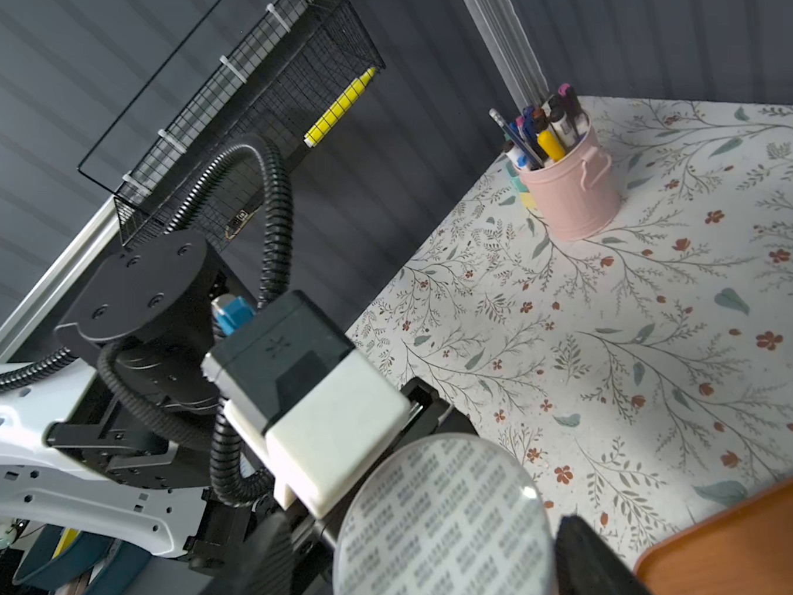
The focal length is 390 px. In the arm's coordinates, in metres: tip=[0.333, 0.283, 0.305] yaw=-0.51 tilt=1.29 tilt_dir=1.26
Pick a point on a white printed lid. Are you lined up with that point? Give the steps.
White printed lid: pixel (443, 589)
Spot straight below the gripper: (430, 540)
Error right in the picture ≈ 0.008 m
Error up in the picture ≈ -0.012 m
Picture right, in the arm's axes = (cos(yaw), sin(yaw)) = (cos(-0.51), sin(-0.51)) = (0.873, -0.488)
Picture up, in the arm's axes = (-sin(yaw), cos(yaw)) = (0.488, 0.873)
Move = error right × picture right + error up × picture up = 0.008 × (0.873, -0.488) + (-0.012) × (0.488, 0.873) = (0.001, -0.014) m
New position = tip + move = (0.333, 0.283) + (0.001, -0.014) = (0.334, 0.269) m
Distance to move = √(0.001² + (-0.014)²) = 0.014 m
Lined up (within 0.02 m)? 0.014 < 0.02, so yes
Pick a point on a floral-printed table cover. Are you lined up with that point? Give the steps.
Floral-printed table cover: pixel (783, 303)
Spot straight below the gripper: (430, 540)
Error right in the picture ≈ 0.169 m
Error up in the picture ≈ 0.209 m
Picture right, in the arm's axes = (cos(yaw), sin(yaw)) = (cos(-0.51), sin(-0.51)) = (0.873, -0.488)
Picture up, in the arm's axes = (-sin(yaw), cos(yaw)) = (0.488, 0.873)
Move = error right × picture right + error up × picture up = 0.169 × (0.873, -0.488) + 0.209 × (0.488, 0.873) = (0.250, 0.100) m
New position = tip + move = (0.333, 0.283) + (0.250, 0.100) = (0.583, 0.383) m
Distance to move = √(0.250² + 0.100²) = 0.269 m
Lined up (within 0.02 m)? 0.269 ≥ 0.02, so no
